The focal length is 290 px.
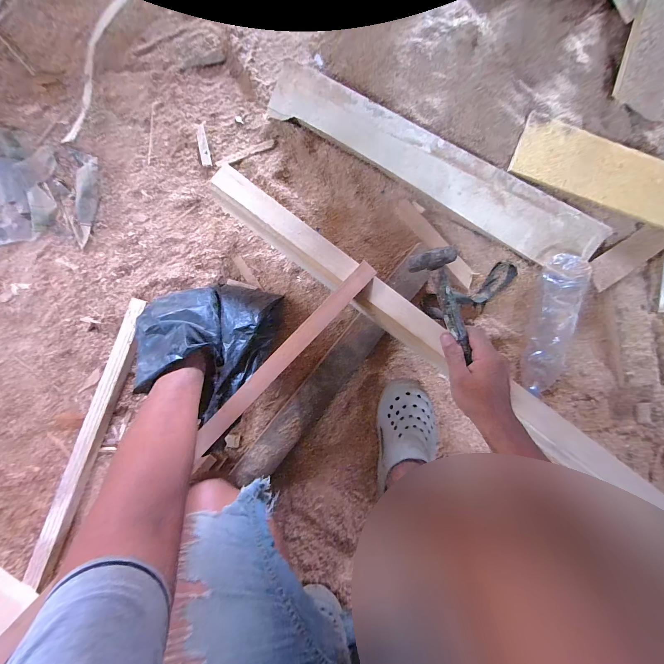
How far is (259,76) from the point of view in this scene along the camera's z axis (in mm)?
636

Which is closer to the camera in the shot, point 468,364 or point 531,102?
point 468,364

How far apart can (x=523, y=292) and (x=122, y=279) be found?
875mm

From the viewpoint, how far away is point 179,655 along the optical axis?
1.144 ft

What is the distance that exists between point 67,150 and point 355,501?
97.6 centimetres

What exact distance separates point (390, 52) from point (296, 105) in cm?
23.3

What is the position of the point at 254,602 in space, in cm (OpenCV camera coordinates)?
(-10.4, 36.1, 38.7)

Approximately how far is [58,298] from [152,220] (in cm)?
24.5

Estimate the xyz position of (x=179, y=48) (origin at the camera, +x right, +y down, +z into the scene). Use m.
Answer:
(-0.331, -0.615, 0.629)

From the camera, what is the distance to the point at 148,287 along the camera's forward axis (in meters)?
0.613

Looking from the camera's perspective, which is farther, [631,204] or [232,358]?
[631,204]

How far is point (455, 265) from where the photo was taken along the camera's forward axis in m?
0.657

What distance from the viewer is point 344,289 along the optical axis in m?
0.468

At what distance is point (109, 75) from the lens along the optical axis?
2.135 ft

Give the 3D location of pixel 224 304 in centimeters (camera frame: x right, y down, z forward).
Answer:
(-20.1, -5.1, 54.4)

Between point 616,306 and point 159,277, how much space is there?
1048mm

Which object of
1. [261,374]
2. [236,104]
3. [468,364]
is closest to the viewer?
[468,364]

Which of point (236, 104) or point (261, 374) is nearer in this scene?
point (261, 374)

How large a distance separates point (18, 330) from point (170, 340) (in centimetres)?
44.7

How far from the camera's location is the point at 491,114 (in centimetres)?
61.9

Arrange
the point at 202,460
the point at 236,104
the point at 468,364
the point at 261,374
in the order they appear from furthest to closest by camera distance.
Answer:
1. the point at 236,104
2. the point at 202,460
3. the point at 261,374
4. the point at 468,364

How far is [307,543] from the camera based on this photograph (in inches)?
24.86

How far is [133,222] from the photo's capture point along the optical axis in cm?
61.8
